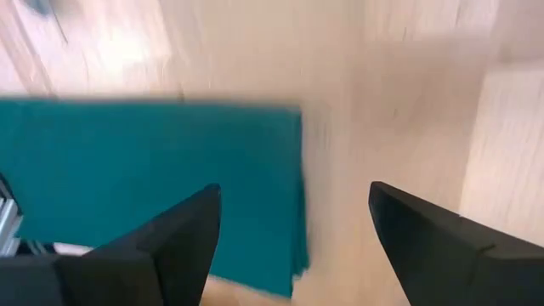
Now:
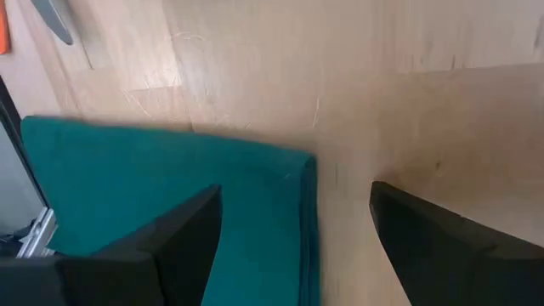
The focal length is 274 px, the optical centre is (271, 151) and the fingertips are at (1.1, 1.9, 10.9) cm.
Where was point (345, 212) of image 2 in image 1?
[328, 159]
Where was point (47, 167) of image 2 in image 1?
[10, 152]
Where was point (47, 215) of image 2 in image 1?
[5, 206]
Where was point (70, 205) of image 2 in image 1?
[38, 192]
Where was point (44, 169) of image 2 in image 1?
[7, 154]
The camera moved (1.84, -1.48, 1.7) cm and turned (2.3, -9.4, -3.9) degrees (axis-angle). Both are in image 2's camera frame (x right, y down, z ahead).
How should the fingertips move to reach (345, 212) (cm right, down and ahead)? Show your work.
In image 1: (328, 159)
Lens distortion: small
Corrected for the turn = (328, 159) rotated by (-2.3, 9.4, 3.9) degrees = (376, 176)
Disparity in y = 176 − 212 = -36 px
Pixels from centre = 176 − 151 = 25 px
Depth = (focal length × move down − pixels from centre × move ahead) / disparity = (274 × (-1.48) − 25 × 1.7) / (-36) = (-405.52 − 42.5) / (-36) = -448.02 / (-36) = 12.4 cm
Right of the camera = (x − centre x) × depth / focal length = (345 − 271) × 12.4 / 274 = 3.3 cm
Down from the camera = (y − centre y) × depth / focal length = (212 − 151) × 12.4 / 274 = 2.8 cm
From the fingertips = (right, down, depth) − fingertips = (3.3, 2.8, 12.4) − (1.1, 1.9, 10.9) = (2.2, 0.9, 1.5) cm
Between the fingers? maybe
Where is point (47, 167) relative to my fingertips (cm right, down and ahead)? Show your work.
In image 1: (10, 152)
Lens distortion: small
Corrected for the turn = (10, 152) rotated by (-2.3, 9.4, 3.9) degrees = (85, 148)
Disparity in x = 85 − 47 = 38 px
Pixels from centre = 85 − 271 = -186 px
Depth = (focal length × move right − pixels from centre × move ahead) / disparity = (274 × 1.84 − (-186) × 1.7) / 38 = (504.16 − (-316.2)) / 38 = 820.36 / 38 = 21.6 cm
Right of the camera ≈ -17.9 cm
Down from the camera ≈ 1.3 cm
From the fingertips = (right, down, depth) − fingertips = (-17.9, 1.3, 21.6) − (1.1, 1.9, 10.9) = (-19.0, -0.6, 10.7) cm
Between the fingers? no
